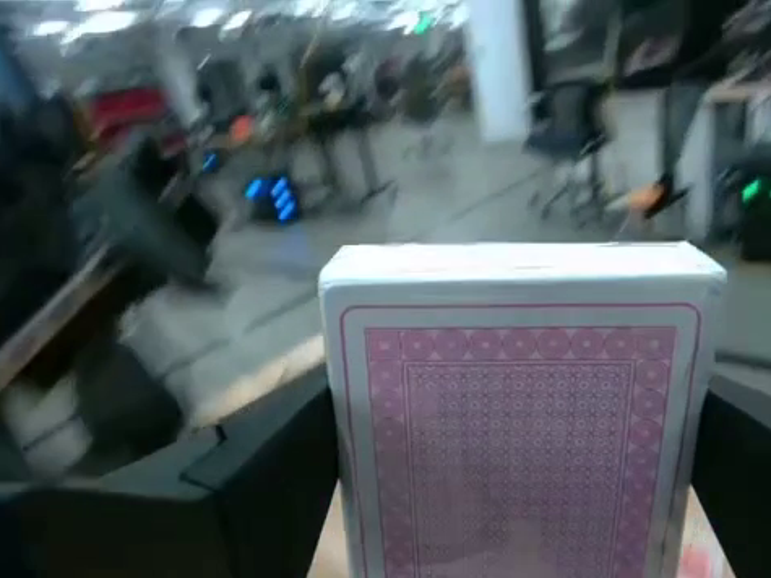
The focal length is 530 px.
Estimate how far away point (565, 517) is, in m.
0.099
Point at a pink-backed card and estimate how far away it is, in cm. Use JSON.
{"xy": [518, 361], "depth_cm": 8.9}
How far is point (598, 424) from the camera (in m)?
0.093
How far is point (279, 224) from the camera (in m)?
4.983
